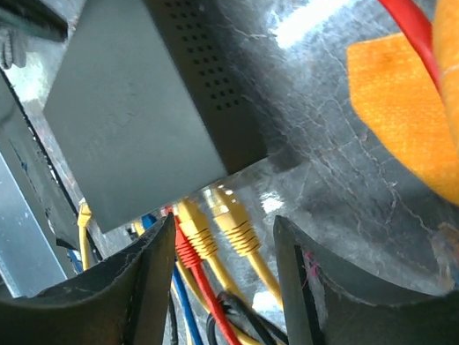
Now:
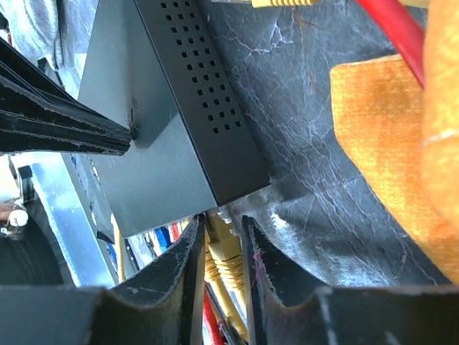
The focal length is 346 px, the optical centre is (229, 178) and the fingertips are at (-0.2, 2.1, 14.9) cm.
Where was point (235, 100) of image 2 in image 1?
[232, 82]
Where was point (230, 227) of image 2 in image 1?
[232, 197]
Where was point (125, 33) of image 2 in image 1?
[121, 21]
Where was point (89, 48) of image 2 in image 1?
[72, 38]
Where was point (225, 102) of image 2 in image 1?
[224, 83]
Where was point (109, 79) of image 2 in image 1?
[99, 67]
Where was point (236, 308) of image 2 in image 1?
[234, 278]
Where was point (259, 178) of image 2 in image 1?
[258, 151]
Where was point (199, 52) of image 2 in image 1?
[197, 37]
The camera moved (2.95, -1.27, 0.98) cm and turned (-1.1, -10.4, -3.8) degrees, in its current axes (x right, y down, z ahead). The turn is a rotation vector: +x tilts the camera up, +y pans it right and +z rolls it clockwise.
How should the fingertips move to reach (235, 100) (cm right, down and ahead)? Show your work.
Match in image 1: (232, 82)
Lens distortion: small
Corrected for the turn = (232, 82) rotated by (1.1, 10.4, 3.8) degrees = (303, 75)
Disparity in x = 303 − 235 = 68 px
Pixels from centre = 303 − 229 = 74 px
Depth = (focal length × move right − pixels from centre × move ahead) / disparity = (346 × 2.95 − 74 × 0.98) / 68 = (1020.7 − 72.52) / 68 = 948.18 / 68 = 13.9 cm
Right of the camera = (x − centre x) × depth / focal length = (235 − 229) × 13.9 / 346 = 0.2 cm
Down from the camera = (y − centre y) × depth / focal length = (100 − 178) × 13.9 / 346 = -3.1 cm
From the fingertips = (right, down, depth) − fingertips = (0.2, -3.1, 13.9) − (-0.2, 2.1, 14.9) = (0.4, -5.2, -1.0) cm
Between the fingers? no
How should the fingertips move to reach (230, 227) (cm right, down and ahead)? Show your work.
Match in image 1: (232, 197)
Lens distortion: small
Corrected for the turn = (232, 197) rotated by (1.1, 10.4, 3.8) degrees = (294, 193)
Disparity in x = 294 − 230 = 64 px
Pixels from centre = 294 − 229 = 65 px
Depth = (focal length × move right − pixels from centre × move ahead) / disparity = (346 × 2.95 − 65 × 0.98) / 64 = (1020.7 − 63.7) / 64 = 957 / 64 = 15.0 cm
Right of the camera = (x − centre x) × depth / focal length = (230 − 229) × 15.0 / 346 = 0.0 cm
Down from the camera = (y − centre y) × depth / focal length = (227 − 178) × 15.0 / 346 = 2.1 cm
From the fingertips = (right, down, depth) − fingertips = (0.0, 2.1, 15.0) − (-0.2, 2.1, 14.9) = (0.2, 0.0, 0.1) cm
Between the fingers? yes
